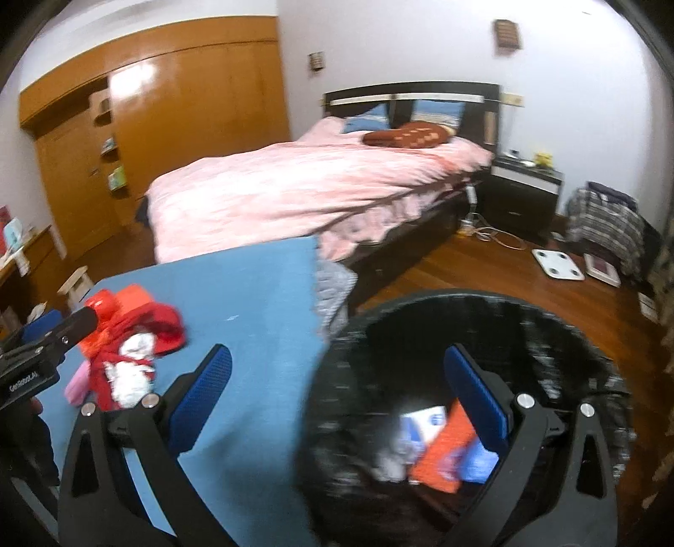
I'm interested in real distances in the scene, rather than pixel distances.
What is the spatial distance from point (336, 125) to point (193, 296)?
91.56 inches

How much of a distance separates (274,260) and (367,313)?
0.710ft

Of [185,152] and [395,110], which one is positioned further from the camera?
[185,152]

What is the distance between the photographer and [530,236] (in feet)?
4.375

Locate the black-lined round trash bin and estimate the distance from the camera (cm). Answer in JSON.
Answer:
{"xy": [421, 303], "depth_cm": 30.7}

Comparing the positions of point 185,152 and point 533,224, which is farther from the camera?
point 185,152

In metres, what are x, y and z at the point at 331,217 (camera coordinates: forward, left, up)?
(0.791, 0.022, 0.182)

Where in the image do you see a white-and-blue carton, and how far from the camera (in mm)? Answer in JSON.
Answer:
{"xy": [421, 420], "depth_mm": 288}

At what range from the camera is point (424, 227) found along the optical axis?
3.802 ft

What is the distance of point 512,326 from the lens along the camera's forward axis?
0.287m

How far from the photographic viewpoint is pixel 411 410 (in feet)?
0.987

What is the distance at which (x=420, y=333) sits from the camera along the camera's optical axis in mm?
311

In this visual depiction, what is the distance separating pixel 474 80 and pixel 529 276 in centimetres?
151.2

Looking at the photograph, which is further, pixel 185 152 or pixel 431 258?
pixel 185 152

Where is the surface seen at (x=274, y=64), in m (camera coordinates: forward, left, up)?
(2.555, 0.877, 2.894)

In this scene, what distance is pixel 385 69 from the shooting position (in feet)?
5.956

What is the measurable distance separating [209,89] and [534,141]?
3.376 meters

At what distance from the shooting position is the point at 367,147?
141.2cm

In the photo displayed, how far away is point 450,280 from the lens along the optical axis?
3.735 feet
